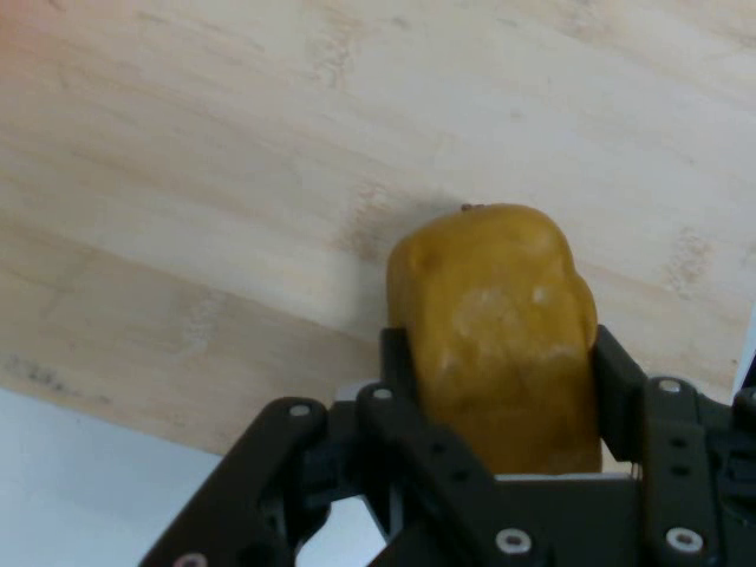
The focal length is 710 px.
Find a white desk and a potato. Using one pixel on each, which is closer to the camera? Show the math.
White desk: pixel (71, 486), depth ≈ 20.1 cm
Potato: pixel (497, 318), depth ≈ 17.1 cm
Depths: 17.1 < 20.1
Closer: potato
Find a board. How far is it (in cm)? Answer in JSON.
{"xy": [235, 178], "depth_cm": 21.8}
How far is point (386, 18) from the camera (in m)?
0.23
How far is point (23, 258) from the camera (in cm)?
20.3
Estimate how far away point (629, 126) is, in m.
0.25
